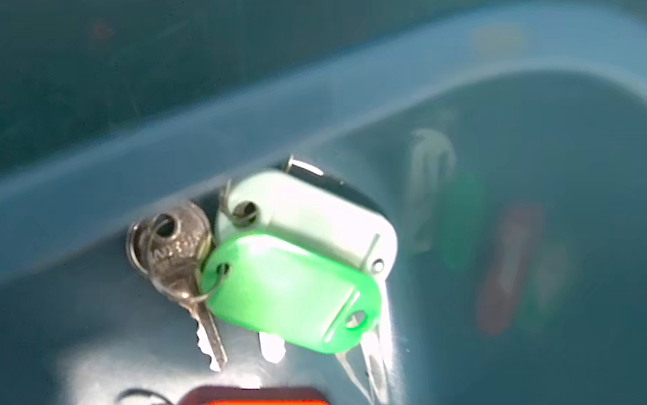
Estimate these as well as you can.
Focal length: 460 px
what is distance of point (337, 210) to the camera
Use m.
0.11 m
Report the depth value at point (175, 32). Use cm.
9 cm
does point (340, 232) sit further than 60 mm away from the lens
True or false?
true
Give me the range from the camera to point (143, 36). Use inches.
3 in
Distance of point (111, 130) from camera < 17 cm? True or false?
true
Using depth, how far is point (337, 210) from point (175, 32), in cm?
5 cm
